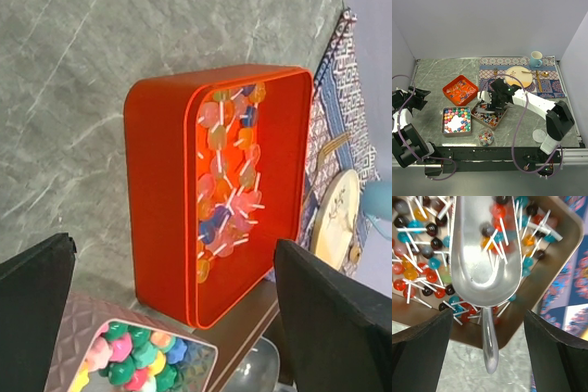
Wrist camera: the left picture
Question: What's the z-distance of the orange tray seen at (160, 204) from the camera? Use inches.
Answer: About 11.5 inches from the camera.

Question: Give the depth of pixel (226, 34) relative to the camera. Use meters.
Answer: It's roughly 0.362 meters from the lens.

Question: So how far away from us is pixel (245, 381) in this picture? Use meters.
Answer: It's about 0.525 meters away.

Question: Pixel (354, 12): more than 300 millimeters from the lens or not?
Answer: Yes.

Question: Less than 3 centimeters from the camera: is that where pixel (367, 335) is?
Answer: No.

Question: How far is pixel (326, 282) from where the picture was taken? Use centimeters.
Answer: Around 10.1 centimeters.

